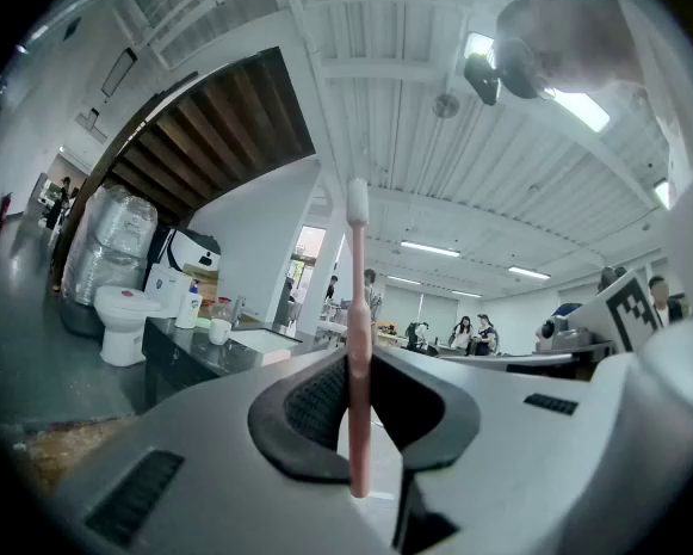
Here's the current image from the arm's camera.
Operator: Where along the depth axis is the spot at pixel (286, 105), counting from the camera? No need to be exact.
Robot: It's roughly 125 centimetres from the lens.
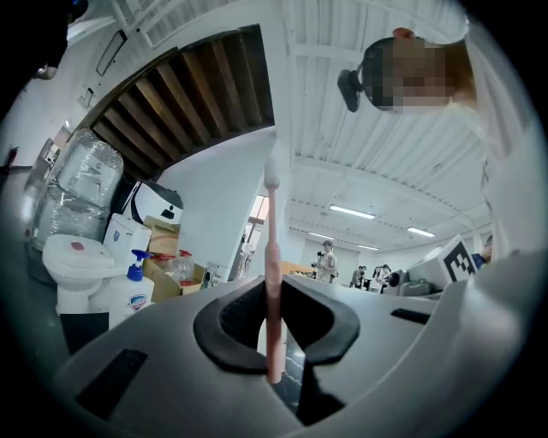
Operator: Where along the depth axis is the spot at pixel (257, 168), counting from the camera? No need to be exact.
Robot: It's roughly 149 centimetres from the lens.
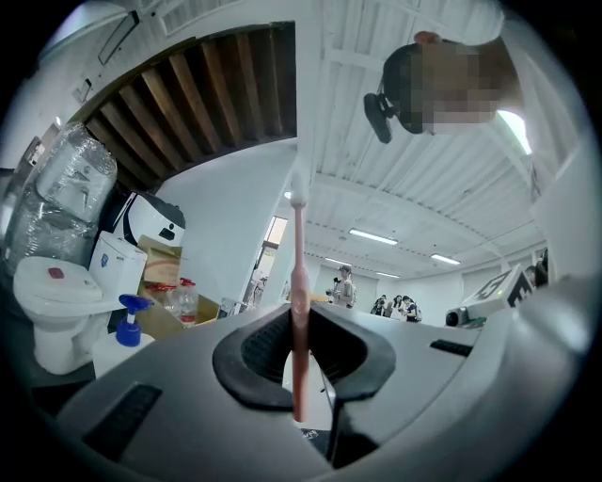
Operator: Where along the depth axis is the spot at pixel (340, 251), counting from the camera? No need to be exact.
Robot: It's roughly 461 centimetres from the lens.
